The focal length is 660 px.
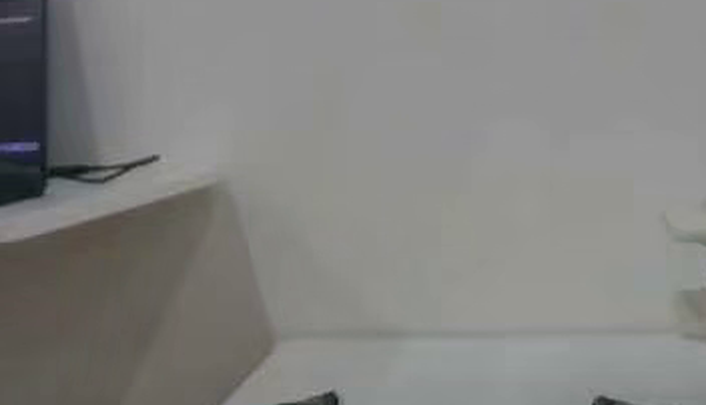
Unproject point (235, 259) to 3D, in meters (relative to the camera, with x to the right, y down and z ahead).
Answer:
(-0.138, 0.070, 0.822)

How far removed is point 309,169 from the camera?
78.5 cm

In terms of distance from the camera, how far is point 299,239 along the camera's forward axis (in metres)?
0.798

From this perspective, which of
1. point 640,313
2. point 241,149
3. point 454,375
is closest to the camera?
point 454,375

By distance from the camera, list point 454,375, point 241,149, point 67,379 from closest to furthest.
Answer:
1. point 454,375
2. point 241,149
3. point 67,379

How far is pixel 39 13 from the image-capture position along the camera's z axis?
2.663 ft

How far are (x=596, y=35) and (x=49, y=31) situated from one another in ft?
2.088

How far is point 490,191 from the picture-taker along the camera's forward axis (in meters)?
0.734

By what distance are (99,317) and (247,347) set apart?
0.650ft

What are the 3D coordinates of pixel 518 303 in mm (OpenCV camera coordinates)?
(191, 117, 739)

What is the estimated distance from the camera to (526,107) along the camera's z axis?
714mm

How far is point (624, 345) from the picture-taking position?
0.658 m

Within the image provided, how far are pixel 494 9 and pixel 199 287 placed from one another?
47.9 centimetres

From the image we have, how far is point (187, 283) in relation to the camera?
841mm

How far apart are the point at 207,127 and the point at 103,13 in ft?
0.587

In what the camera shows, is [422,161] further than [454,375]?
Yes

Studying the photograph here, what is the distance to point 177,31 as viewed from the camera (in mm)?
807

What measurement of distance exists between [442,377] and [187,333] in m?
0.355

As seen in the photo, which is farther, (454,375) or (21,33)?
(21,33)

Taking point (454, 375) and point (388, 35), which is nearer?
point (454, 375)

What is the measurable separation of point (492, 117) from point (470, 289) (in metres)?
0.198

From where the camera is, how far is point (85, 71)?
33.15 inches

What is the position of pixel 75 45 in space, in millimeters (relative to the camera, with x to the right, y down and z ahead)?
(-323, -184, 842)
